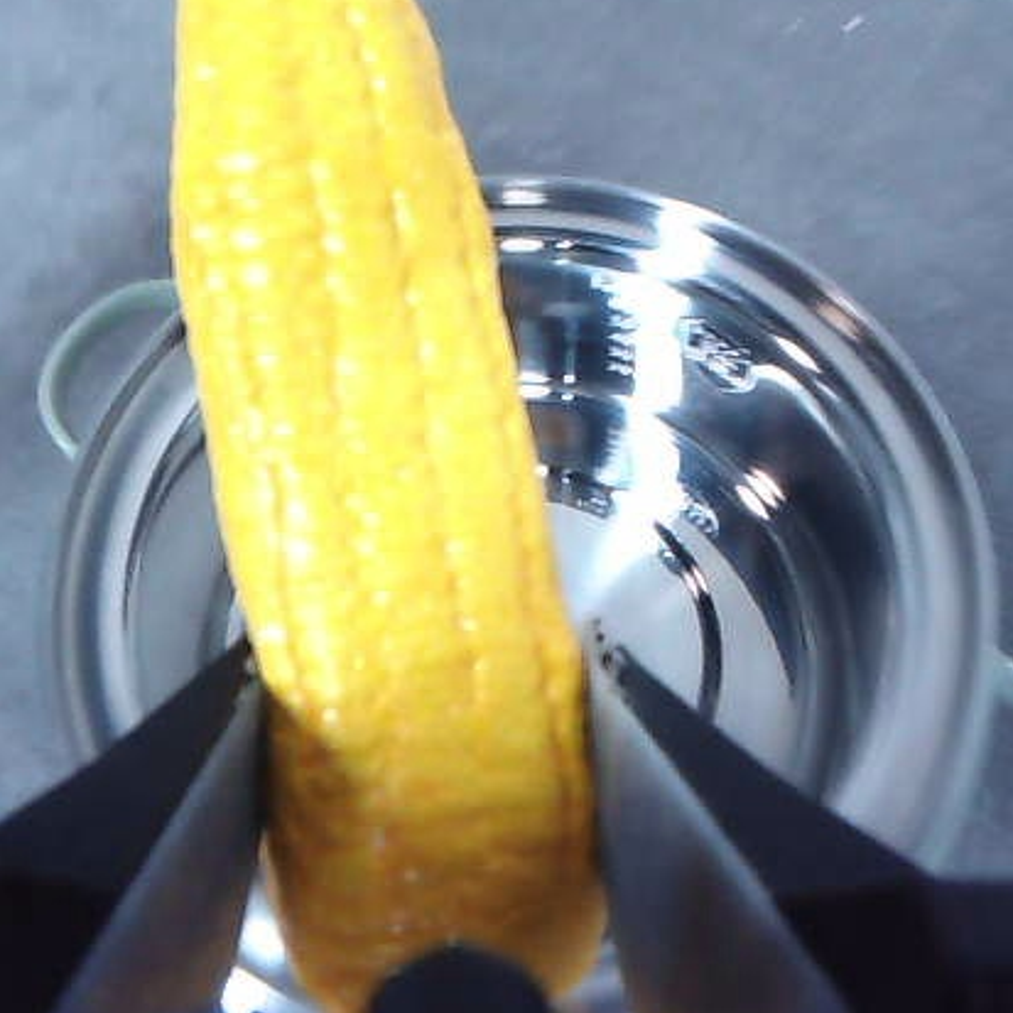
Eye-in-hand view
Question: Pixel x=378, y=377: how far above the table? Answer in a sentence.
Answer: It's 295 mm up.

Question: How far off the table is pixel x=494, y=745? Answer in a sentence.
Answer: It's 279 mm up.

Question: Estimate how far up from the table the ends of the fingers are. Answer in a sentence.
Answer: The drop is 260 mm.

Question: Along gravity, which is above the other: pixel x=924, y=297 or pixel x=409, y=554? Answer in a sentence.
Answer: It's pixel x=409, y=554.

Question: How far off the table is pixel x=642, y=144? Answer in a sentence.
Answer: It's 0 mm up.

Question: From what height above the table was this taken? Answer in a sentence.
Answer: It's 390 mm up.

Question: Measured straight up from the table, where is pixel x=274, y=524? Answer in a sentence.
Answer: Its height is 290 mm.

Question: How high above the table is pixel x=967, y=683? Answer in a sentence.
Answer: Its height is 128 mm.

